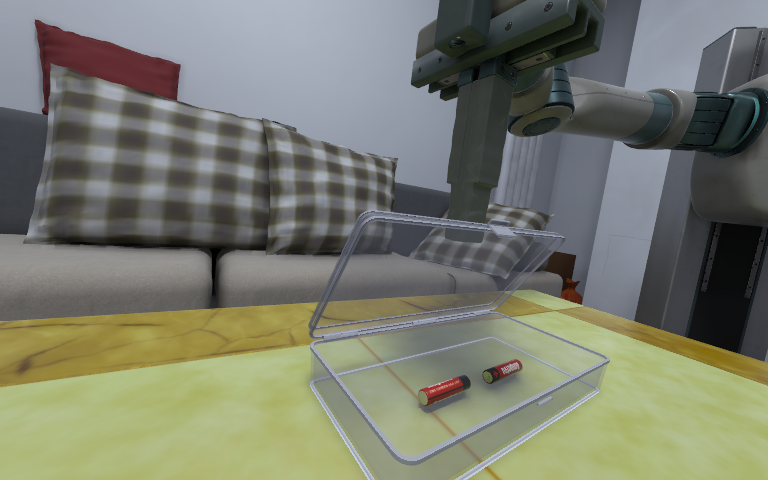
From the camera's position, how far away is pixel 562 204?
7.900ft

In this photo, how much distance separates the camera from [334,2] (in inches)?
53.30

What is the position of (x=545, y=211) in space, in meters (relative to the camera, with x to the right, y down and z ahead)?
(1.391, -0.245, 2.479)

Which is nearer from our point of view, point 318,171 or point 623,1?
point 318,171

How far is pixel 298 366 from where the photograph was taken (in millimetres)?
224

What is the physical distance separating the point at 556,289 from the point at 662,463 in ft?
5.035

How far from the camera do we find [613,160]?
154.0 centimetres

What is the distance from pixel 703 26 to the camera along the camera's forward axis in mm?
1280

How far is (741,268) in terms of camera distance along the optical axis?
29.00 inches

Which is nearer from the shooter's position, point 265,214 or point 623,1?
point 265,214

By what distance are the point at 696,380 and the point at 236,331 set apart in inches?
17.70

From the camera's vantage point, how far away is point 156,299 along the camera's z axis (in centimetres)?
63.4

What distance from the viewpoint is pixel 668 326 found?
2.572ft

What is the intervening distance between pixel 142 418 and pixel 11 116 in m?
1.176

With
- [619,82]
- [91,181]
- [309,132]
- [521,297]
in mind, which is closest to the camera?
[521,297]

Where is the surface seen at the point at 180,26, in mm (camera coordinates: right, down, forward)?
(-768, -806, 1087)

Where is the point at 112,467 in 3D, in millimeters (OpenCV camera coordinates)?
(-121, 101, 128)

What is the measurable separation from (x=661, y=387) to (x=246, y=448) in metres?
0.343

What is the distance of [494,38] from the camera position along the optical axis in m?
0.188

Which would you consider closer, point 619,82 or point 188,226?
point 188,226

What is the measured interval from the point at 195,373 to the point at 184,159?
0.850 meters

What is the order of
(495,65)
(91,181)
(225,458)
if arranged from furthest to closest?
(91,181), (495,65), (225,458)

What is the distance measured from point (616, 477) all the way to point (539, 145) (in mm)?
2401
